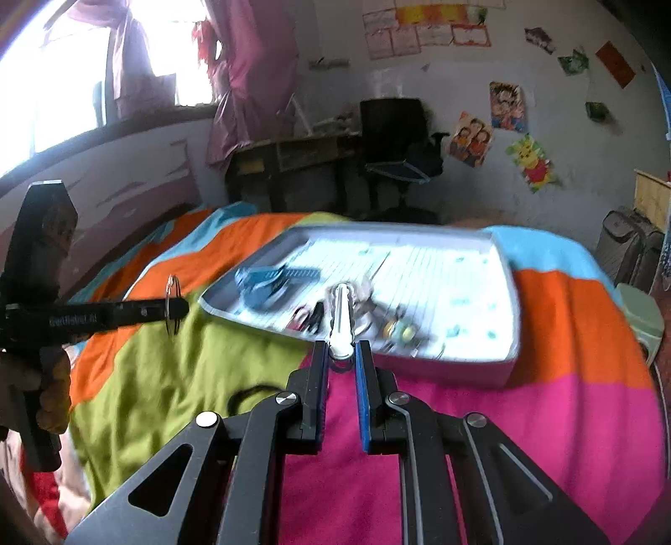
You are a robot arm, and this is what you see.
the bedspread at (524, 419) or the surface at (253, 357) in front: bedspread at (524, 419)
the surface at (330, 120) depth value (millimetres): 1522
camera depth of the white tray at (509, 360) (millimetres): 147
the surface at (444, 84) camera range (millimetres): 1323
depth to the surface at (544, 382) (millimetres): 152
the surface at (542, 337) or the surface at (441, 183) farther away: surface at (441, 183)
